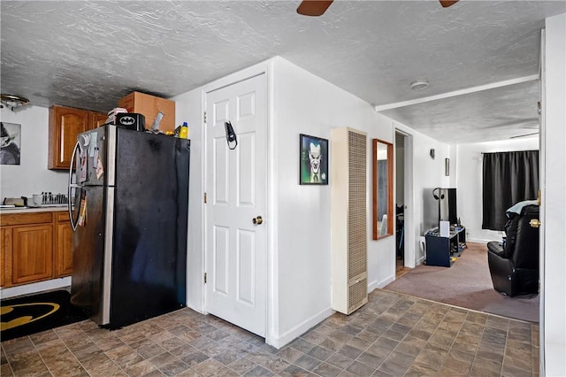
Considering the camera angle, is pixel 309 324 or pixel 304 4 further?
pixel 309 324

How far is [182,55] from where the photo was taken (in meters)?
2.20

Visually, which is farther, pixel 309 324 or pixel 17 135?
pixel 17 135

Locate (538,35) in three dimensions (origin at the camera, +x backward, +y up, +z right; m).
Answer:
(-1.90, 0.97, 1.62)

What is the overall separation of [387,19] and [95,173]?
2.51 m

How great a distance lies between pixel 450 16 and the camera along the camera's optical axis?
1.69 meters

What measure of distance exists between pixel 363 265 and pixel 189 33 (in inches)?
98.0

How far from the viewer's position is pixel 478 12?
1654 mm

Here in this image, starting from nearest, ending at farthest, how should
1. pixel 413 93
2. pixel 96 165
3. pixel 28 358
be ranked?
pixel 28 358
pixel 96 165
pixel 413 93

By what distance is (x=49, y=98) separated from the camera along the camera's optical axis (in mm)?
3311

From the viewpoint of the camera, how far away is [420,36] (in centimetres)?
192

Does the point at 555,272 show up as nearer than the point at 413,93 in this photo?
Yes

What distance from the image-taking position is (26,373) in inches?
75.3

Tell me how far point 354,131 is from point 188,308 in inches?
93.8

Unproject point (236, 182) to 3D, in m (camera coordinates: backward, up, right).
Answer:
(-2.57, 0.05, -0.40)

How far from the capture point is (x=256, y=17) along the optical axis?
1703 mm

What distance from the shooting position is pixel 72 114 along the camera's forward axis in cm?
366

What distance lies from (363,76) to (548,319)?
2110 mm

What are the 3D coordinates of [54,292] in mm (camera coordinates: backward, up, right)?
(-3385, -1180, -2597)

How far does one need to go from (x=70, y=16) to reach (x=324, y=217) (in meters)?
2.28

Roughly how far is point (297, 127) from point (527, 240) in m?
2.72

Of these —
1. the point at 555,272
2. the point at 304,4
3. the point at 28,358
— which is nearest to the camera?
the point at 304,4

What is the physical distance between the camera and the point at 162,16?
1690mm
